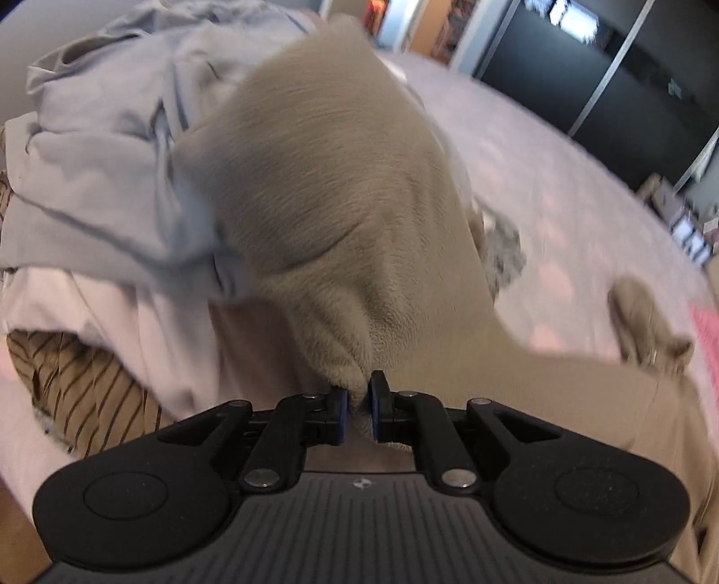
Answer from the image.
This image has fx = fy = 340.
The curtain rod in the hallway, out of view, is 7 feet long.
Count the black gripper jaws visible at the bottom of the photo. Two jaws
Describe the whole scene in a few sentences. A black two-jawed gripper holds a piece of soft beige-brown fabric above a bed-like surface with a pale, pink-spotted cover. A pile of light grey, pale and brown striped cloth lies on the left. In the background there are dark, glossy panels and some blurry shelves.
For this image, is the camera closer to the black wardrobe @ (x=584, y=67) or not, when compared with the spot at pixel (x=524, y=161)? (yes/no) no
What is the distance between the camera and the spot at pixel (x=633, y=204) (millimeters)? 1038
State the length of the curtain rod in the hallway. The curtain rod in the hallway is 7 feet long.
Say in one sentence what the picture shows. A black gripper is pinching a beige-brown garment or cloth over a light, spotted cover, next to a pile of other fabrics.
